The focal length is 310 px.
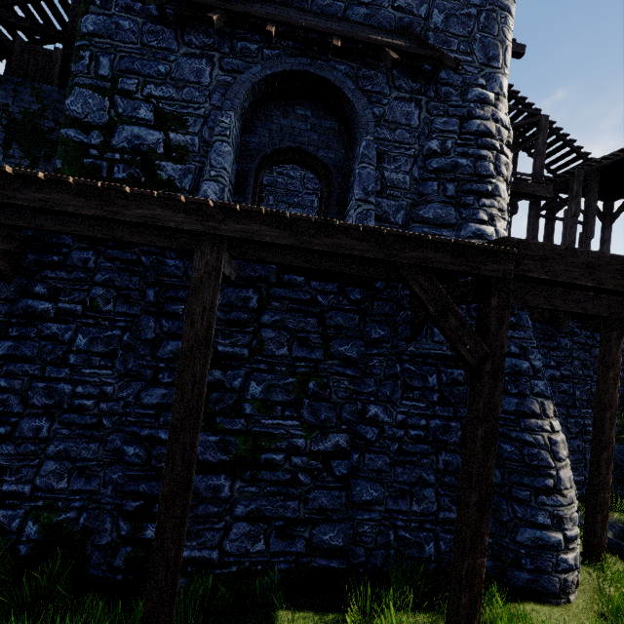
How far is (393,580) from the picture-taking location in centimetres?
539

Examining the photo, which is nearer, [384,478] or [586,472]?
[384,478]

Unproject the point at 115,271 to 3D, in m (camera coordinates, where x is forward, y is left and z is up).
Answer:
(6.05, 3.81, 0.79)

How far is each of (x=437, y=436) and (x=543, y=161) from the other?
41.2 feet

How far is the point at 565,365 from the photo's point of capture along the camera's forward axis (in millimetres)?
10008

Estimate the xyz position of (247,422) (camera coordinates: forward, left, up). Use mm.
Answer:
(5855, 1217, -2077)

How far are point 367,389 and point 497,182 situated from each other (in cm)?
563

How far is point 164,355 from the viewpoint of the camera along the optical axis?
5816 mm

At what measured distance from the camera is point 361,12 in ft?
23.5

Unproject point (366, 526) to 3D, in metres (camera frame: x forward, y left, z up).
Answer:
(5.77, -1.00, -3.96)

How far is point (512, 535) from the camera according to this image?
5746 millimetres

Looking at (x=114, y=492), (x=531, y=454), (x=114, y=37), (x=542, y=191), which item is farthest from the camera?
(x=542, y=191)

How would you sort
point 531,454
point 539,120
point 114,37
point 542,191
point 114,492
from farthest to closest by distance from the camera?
point 539,120
point 542,191
point 114,37
point 531,454
point 114,492

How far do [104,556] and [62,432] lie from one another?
215 centimetres

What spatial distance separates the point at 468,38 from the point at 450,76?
107 cm

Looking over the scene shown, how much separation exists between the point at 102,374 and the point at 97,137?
15.9 feet

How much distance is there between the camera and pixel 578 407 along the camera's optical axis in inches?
385

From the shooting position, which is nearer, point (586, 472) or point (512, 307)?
point (512, 307)

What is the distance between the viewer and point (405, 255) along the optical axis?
409 centimetres

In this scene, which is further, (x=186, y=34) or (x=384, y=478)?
(x=186, y=34)

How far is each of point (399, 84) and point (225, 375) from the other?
7550 mm

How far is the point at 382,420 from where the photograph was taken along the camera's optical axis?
616cm

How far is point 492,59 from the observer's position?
295 inches
